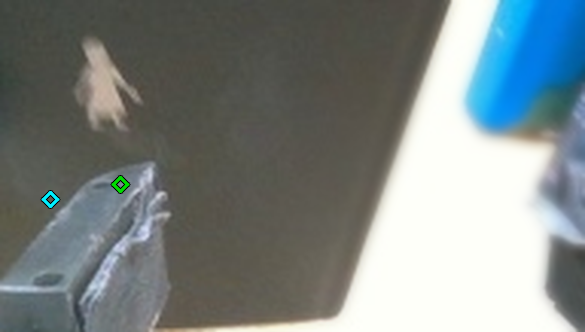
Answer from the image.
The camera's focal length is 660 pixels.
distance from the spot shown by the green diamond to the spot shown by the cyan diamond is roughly 9.5 cm
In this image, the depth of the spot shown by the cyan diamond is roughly 17.8 cm.
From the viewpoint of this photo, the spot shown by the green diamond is 9.2 cm away.
